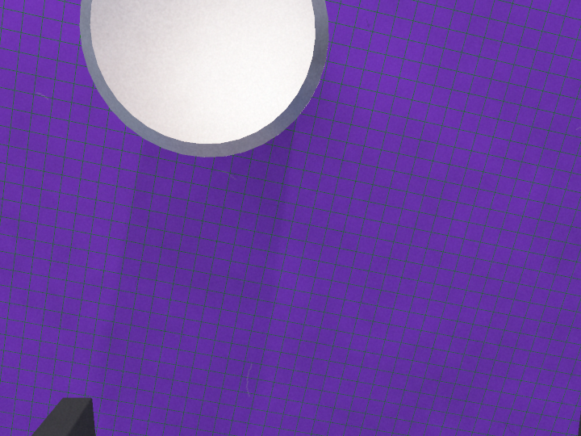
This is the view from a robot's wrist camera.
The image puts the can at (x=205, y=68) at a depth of 143 millimeters.
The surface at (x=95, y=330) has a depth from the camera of 286 millimeters.
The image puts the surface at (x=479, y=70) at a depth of 266 millimeters.
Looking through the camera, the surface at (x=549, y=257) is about 287 millimeters away.
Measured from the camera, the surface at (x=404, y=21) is 260 millimeters away.
